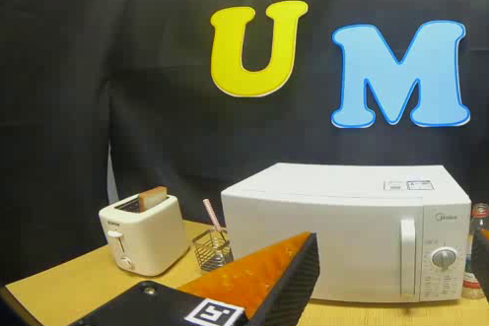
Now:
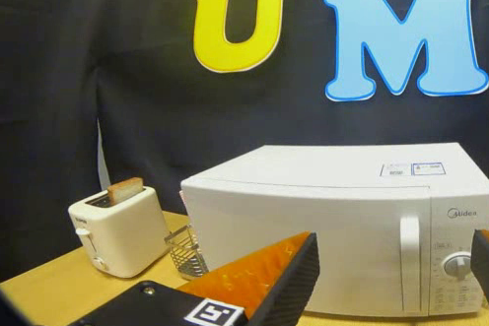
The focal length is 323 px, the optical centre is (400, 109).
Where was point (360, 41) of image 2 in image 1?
[363, 77]
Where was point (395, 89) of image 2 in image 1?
[392, 119]
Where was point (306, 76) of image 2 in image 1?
[314, 104]
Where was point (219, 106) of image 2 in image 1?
[234, 126]
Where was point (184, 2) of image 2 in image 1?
[201, 26]
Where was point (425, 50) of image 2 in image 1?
[418, 88]
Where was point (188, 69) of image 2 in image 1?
[203, 87]
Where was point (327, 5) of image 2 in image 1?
[335, 43]
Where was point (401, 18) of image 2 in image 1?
[399, 59]
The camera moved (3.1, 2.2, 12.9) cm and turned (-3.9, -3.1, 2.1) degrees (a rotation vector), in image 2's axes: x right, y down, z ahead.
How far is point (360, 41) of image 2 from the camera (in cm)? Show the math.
In image 1: (363, 77)
Lens distortion: too large to triangulate
Estimated depth ≈ 68.4 cm
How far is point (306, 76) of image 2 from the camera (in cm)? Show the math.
In image 1: (314, 104)
Lens distortion: too large to triangulate
Estimated depth ≈ 69.9 cm
